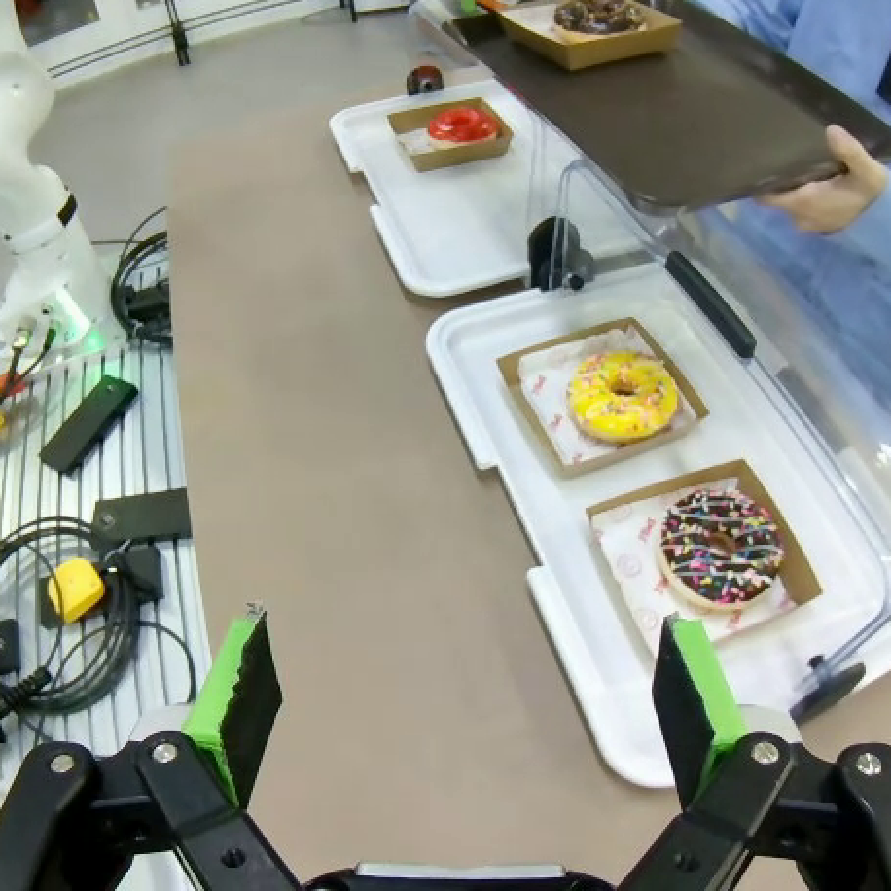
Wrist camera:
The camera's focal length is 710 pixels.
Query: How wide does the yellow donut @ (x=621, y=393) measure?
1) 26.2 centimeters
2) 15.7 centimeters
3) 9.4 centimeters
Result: 3
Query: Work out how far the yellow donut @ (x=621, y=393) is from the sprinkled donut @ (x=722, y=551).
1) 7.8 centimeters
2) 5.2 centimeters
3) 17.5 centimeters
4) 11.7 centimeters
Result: 3
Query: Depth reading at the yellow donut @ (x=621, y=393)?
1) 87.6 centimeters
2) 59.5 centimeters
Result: 2
